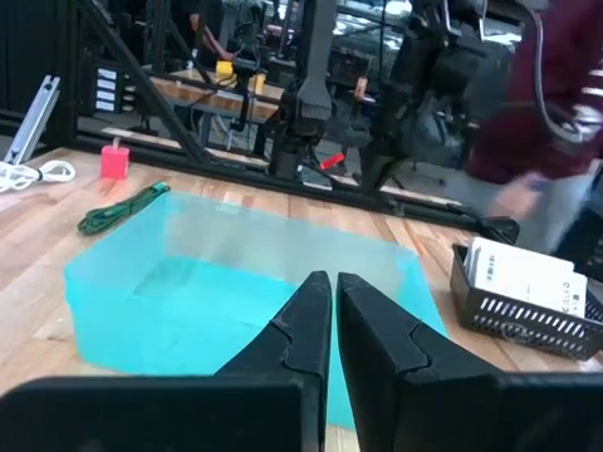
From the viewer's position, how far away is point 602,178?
3.467 m

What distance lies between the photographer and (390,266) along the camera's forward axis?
0.412 meters

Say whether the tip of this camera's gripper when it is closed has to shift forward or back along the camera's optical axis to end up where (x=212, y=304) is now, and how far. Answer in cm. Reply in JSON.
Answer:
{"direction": "forward", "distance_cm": 25.7}

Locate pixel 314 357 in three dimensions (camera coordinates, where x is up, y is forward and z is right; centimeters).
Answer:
(-2.0, 6.4, 0.2)

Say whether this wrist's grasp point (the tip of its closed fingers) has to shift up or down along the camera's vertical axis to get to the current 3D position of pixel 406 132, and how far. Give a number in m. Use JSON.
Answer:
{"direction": "up", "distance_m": 0.128}

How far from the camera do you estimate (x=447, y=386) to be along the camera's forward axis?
49mm

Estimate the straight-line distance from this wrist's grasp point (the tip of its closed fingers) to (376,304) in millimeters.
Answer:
25

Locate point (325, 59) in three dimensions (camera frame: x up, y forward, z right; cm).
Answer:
(25.5, 62.5, 3.8)

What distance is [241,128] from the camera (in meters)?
1.650

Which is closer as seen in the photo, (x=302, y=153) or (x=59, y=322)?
(x=59, y=322)

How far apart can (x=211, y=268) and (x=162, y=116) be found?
33.5cm

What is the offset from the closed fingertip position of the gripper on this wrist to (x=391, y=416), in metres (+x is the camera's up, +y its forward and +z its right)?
(-0.013, -0.043, 0.004)

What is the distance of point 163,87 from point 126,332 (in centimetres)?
150.3

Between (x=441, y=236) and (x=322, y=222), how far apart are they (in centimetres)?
20.9

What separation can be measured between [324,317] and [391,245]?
1.116ft

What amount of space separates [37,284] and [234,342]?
19.6 centimetres

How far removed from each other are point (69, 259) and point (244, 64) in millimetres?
1434

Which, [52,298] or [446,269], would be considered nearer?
[52,298]

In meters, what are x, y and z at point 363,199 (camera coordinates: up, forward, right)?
(0.047, 0.707, 0.107)

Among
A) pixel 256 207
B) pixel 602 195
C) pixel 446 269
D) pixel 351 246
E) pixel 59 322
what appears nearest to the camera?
pixel 59 322

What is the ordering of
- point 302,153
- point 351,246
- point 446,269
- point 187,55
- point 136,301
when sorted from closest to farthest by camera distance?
point 136,301
point 351,246
point 446,269
point 302,153
point 187,55

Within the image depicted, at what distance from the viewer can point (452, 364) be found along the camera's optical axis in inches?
2.42

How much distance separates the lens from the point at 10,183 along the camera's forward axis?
0.467 metres

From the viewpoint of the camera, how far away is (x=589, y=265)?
302.3 centimetres

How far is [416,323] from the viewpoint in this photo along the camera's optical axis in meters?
0.076

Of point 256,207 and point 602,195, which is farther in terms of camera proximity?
point 602,195

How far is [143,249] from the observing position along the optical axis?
1.200 ft
